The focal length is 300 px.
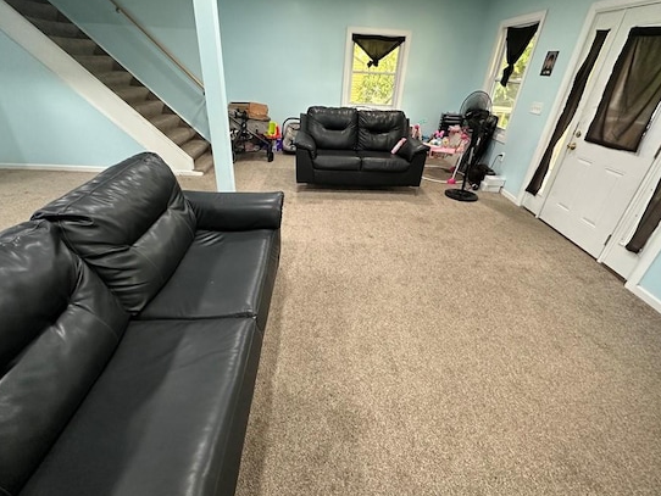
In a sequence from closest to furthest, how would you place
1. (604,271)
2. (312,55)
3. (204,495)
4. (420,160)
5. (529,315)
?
(204,495), (529,315), (604,271), (420,160), (312,55)

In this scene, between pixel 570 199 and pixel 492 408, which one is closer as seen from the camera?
pixel 492 408

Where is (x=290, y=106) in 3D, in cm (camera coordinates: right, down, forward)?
(-69, -242, 500)

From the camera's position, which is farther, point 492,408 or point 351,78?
point 351,78

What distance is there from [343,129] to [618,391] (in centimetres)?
336

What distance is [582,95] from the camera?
278 centimetres

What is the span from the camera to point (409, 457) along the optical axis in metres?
1.21

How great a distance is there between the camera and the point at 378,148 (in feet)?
12.3

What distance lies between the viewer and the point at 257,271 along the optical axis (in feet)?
4.80

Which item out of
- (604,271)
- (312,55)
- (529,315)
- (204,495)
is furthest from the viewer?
(312,55)

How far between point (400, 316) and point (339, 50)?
448cm

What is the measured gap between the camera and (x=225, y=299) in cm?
129

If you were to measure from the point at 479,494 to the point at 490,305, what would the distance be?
1132 millimetres

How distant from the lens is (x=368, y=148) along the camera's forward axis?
3.77 meters

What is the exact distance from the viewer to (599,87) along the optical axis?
8.59 feet

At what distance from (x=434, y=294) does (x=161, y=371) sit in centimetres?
166

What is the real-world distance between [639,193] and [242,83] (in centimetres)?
504

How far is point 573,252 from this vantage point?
105 inches

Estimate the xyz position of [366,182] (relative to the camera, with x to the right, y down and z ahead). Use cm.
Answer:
(41, -78, 348)

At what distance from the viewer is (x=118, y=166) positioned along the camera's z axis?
1.46 metres

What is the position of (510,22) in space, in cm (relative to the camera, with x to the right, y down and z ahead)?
(232, -294, 386)

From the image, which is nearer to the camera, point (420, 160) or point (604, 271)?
point (604, 271)

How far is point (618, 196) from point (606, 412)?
1.85 meters
